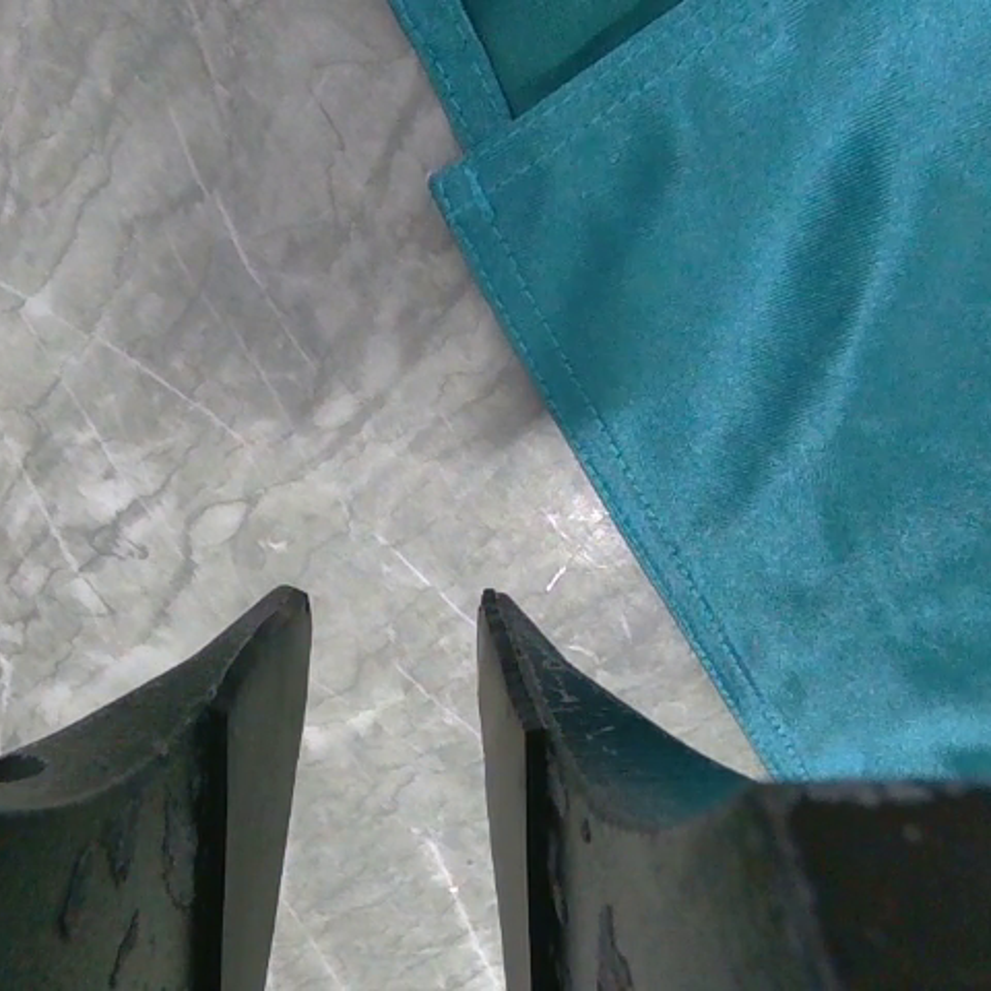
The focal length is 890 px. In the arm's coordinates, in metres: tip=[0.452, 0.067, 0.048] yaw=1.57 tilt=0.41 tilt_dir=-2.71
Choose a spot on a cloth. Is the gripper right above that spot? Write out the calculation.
Cloth: at (882, 242)
Spot straight below the gripper: (429, 501)
Offset right in the image ≈ 0.073 m
Offset up in the image ≈ 0.056 m
Image right, in the arm's axes = (cos(yaw), sin(yaw)) = (cos(1.57), sin(1.57)) = (0.001, 1.000)
Image up, in the arm's axes = (-sin(yaw), cos(yaw)) = (-1.000, 0.001)
Move = offset right × image right + offset up × image up = 0.073 × (0.001, 1.000) + 0.056 × (-1.000, 0.001) = (-0.056, 0.073) m
New position = tip + move = (0.452, 0.067) + (-0.056, 0.073) = (0.396, 0.140) m
Distance to move = √((-0.056)² + 0.073²) = 0.092 m
Lined up (within 0.02 m)? 0.092 ≥ 0.02, so no
